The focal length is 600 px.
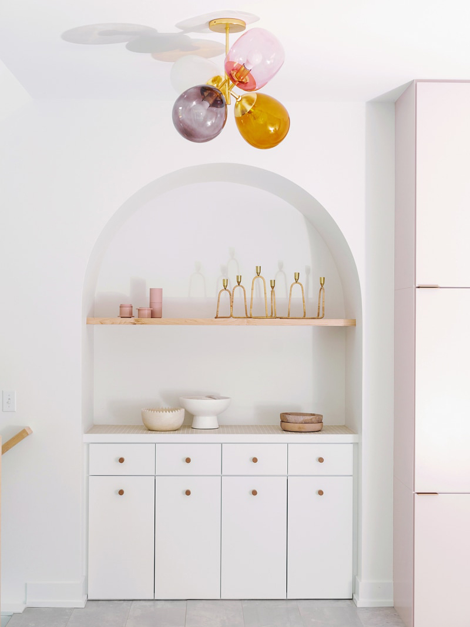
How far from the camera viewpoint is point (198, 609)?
3.01 meters

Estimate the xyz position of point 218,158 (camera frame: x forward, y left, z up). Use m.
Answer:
(3.09, 0.09, 0.80)

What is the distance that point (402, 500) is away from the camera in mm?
2939

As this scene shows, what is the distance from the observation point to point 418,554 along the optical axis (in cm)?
277

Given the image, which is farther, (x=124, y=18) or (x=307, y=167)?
(x=307, y=167)

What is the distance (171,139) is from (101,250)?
734 millimetres

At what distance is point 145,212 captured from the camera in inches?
138

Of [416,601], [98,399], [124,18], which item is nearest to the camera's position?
[124,18]

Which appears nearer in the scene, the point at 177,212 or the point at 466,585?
the point at 466,585

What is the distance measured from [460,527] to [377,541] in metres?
0.47

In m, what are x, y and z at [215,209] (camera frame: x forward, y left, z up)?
(3.52, 0.12, 0.61)

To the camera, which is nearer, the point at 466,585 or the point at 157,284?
the point at 466,585

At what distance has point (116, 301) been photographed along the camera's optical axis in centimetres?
348

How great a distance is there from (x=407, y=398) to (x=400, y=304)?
0.47m

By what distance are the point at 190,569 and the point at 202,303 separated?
1446mm

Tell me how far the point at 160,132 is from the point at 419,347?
1691mm

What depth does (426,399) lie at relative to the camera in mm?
2820

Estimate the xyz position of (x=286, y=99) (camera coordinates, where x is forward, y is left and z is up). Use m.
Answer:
(3.06, -0.26, 1.10)

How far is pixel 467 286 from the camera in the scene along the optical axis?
9.25 feet

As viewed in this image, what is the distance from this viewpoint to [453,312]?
2.82 metres

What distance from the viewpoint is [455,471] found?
9.19 ft

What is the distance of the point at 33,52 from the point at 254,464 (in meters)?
2.21

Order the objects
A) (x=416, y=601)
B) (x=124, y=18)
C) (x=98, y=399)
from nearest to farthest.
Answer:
(x=124, y=18) < (x=416, y=601) < (x=98, y=399)
